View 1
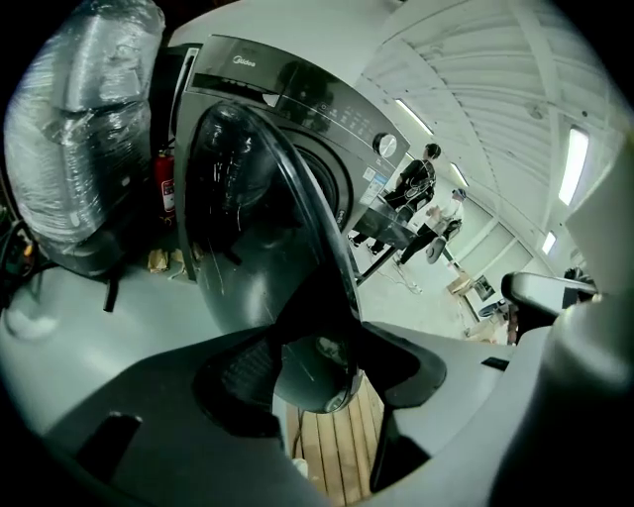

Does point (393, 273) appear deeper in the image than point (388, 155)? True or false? true
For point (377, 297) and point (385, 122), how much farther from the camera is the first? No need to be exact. approx. 129 cm
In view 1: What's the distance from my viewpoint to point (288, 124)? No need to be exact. approx. 26 cm
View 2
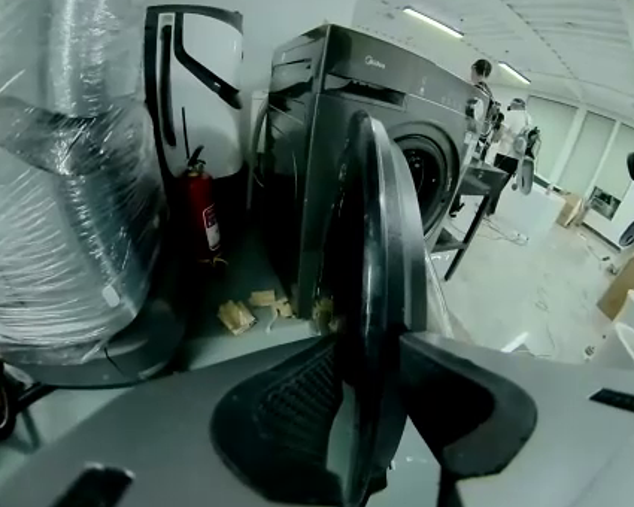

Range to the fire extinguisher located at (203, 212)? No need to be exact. approx. 79 cm
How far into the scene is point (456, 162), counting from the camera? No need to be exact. approx. 58 cm
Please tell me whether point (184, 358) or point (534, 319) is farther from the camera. point (534, 319)
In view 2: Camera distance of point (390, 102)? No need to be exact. approx. 39 cm
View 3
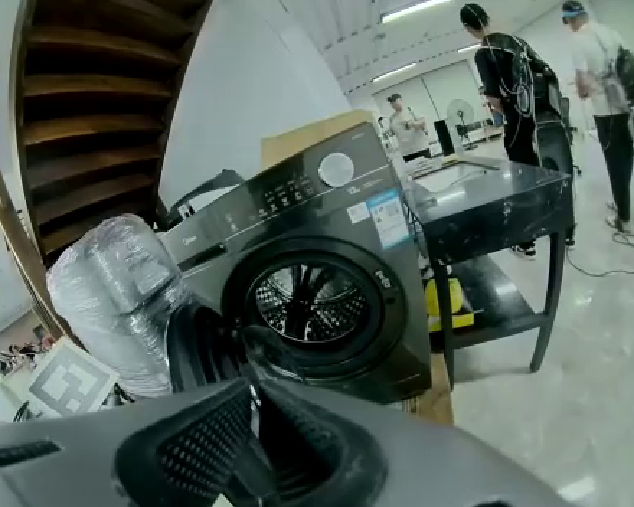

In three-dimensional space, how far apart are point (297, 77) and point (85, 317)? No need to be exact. approx. 192 cm
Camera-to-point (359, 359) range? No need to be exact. approx. 62 cm
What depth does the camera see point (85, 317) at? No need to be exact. approx. 60 cm
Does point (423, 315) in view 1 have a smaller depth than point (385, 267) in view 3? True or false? false
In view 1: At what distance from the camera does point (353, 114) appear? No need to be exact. approx. 27 cm
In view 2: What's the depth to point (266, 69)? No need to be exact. approx. 113 cm
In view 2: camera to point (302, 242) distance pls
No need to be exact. approx. 57 cm
